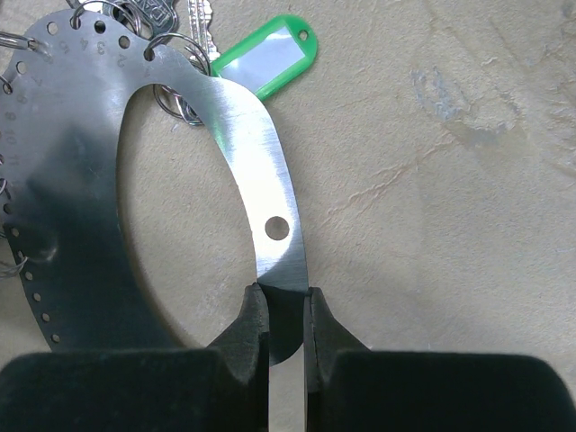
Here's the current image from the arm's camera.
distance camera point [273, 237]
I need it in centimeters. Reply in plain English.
The distance from the camera to point [273, 237] is 14.5 centimeters.
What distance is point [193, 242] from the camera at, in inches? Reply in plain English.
The distance from the camera to point [193, 242] is 6.3 inches.
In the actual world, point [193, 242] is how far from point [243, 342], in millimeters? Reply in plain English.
Point [193, 242] and point [243, 342] are 78 millimeters apart.
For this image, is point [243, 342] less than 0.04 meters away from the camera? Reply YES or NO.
NO.
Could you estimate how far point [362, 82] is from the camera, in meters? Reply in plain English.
The camera is separated from point [362, 82] by 0.152 meters.
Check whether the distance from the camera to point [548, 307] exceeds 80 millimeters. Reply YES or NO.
YES.
